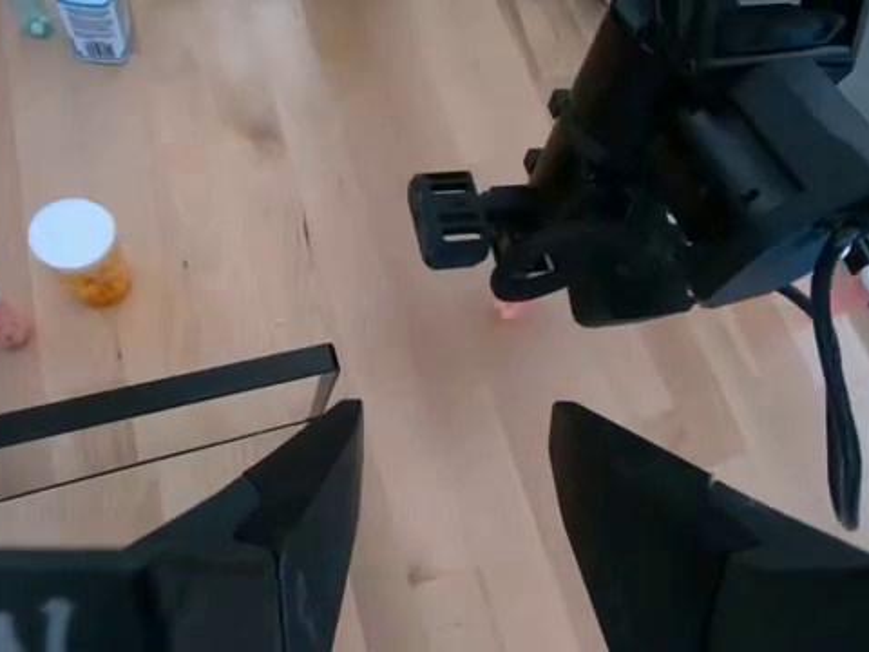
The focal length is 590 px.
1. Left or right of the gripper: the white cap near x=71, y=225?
Left!
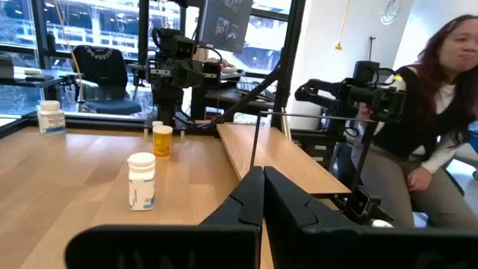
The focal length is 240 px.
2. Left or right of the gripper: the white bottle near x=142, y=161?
Left!
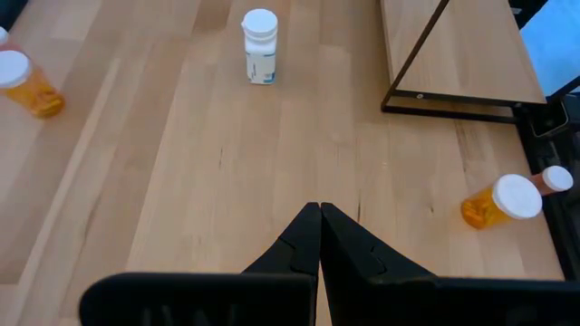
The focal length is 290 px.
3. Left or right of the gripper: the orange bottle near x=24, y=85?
Left!
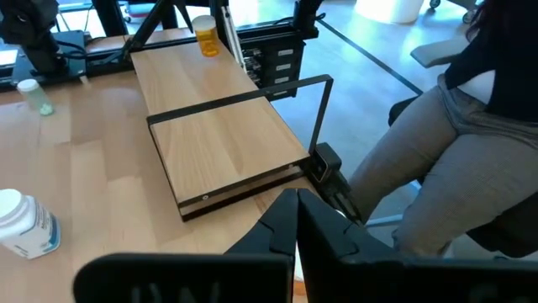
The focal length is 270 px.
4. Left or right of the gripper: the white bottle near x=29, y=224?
Left!
